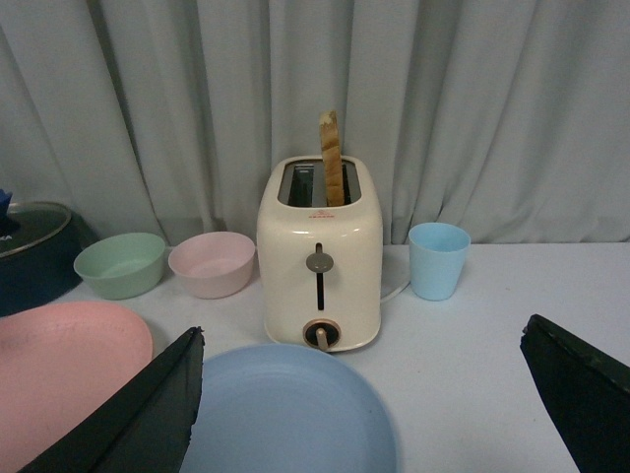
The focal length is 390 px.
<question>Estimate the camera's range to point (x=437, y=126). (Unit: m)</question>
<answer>0.501</answer>
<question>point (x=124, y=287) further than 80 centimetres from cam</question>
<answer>no</answer>
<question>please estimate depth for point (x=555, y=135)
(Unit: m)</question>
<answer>0.511</answer>
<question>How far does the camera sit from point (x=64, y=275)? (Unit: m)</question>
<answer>0.533</answer>
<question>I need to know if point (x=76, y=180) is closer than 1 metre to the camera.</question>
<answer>yes</answer>
